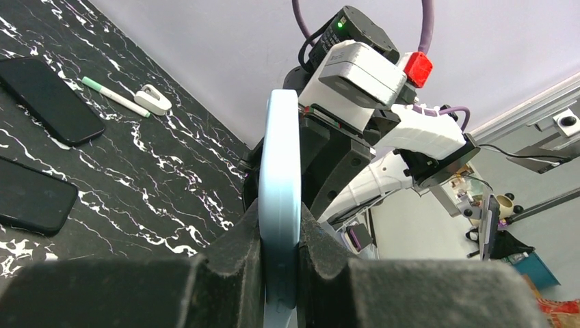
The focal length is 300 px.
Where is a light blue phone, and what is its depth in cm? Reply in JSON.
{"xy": [280, 184], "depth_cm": 8.9}
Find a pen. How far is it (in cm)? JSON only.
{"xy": [107, 92], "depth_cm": 53.1}
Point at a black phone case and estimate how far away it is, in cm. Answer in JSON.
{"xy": [71, 143], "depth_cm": 43.2}
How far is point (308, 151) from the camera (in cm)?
21.5
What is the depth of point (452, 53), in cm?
65.9
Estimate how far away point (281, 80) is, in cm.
73.5
